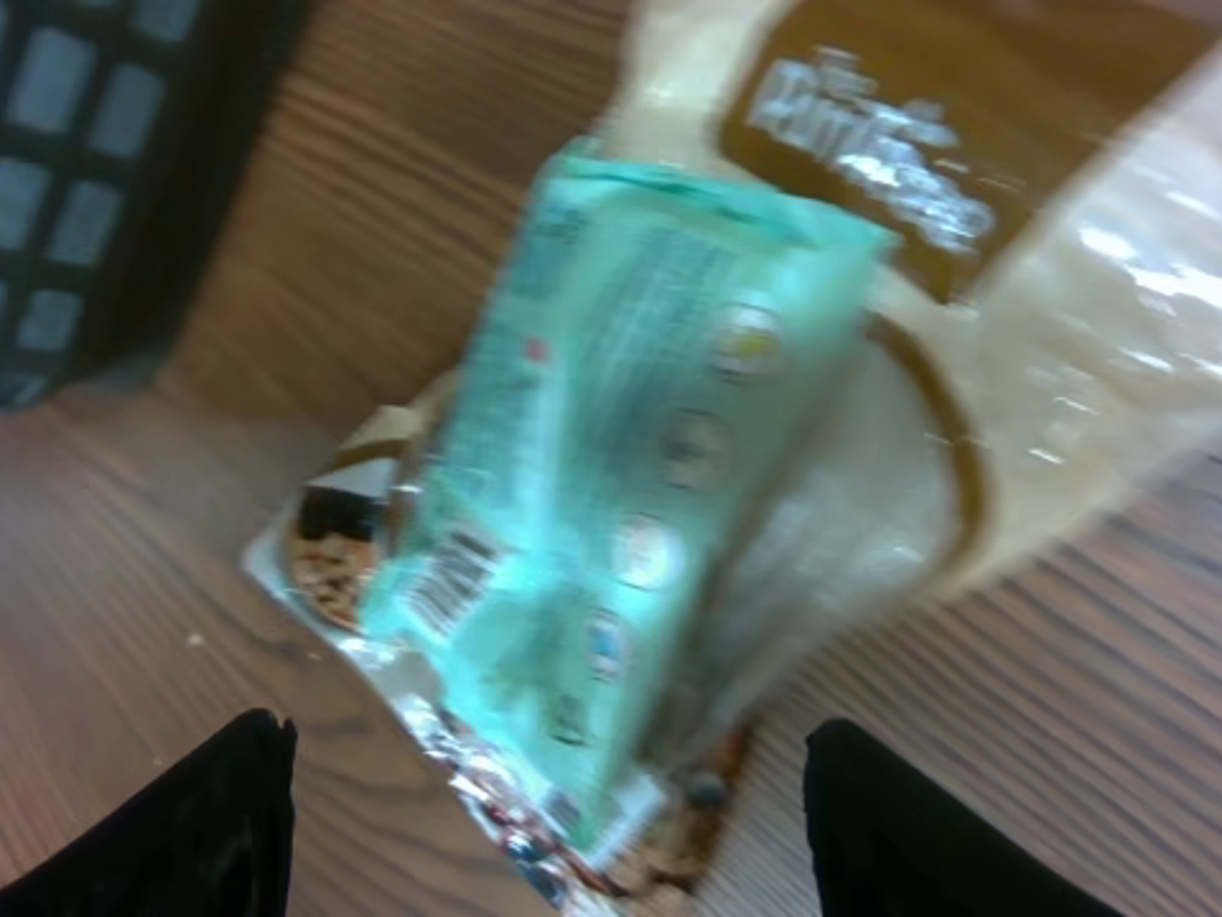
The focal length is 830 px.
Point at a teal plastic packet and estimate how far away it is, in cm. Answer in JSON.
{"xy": [670, 322], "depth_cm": 14.2}
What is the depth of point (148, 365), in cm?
31.3
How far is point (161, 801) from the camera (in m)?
0.070
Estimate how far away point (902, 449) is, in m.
0.150
